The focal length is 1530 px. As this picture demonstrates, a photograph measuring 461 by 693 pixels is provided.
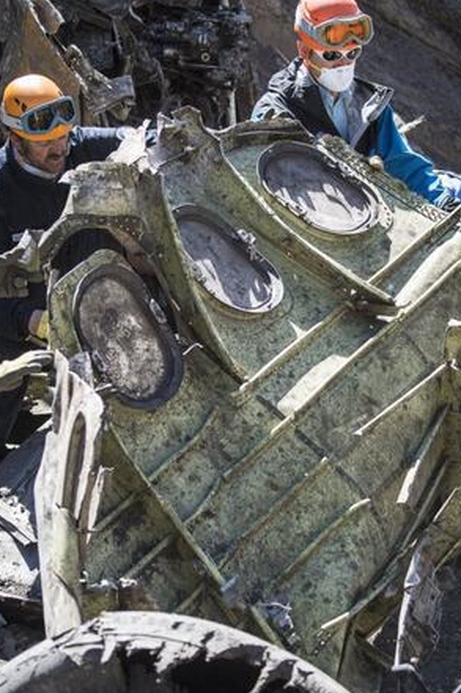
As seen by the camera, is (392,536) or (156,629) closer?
(156,629)

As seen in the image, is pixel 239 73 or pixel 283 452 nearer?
pixel 283 452

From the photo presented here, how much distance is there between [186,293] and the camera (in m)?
5.85

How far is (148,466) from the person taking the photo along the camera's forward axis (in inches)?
212

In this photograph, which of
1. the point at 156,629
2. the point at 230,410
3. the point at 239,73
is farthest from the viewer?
the point at 239,73

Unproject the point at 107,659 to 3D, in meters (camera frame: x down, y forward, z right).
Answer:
(0.78, 3.82, -0.31)

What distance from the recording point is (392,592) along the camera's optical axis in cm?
579

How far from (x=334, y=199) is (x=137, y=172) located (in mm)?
1494

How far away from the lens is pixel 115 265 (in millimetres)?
5622

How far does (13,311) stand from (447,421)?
76.7 inches

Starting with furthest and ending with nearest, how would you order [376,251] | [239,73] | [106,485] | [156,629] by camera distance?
[239,73]
[376,251]
[106,485]
[156,629]

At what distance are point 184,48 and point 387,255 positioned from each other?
185 inches

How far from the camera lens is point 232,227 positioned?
257 inches

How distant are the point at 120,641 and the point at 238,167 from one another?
3478mm

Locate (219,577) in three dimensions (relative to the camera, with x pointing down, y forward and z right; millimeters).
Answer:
(784, 5189, -38)

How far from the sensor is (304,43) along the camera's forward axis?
8103 millimetres

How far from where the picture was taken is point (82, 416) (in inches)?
189

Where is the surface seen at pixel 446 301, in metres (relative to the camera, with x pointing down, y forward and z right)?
(-0.20, 6.84, 0.96)

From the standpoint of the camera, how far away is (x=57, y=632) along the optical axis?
4.52 metres

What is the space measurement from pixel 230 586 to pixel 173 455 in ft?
1.80

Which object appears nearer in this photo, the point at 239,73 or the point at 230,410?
the point at 230,410

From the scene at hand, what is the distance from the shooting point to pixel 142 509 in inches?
207

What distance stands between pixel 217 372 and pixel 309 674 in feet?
7.17
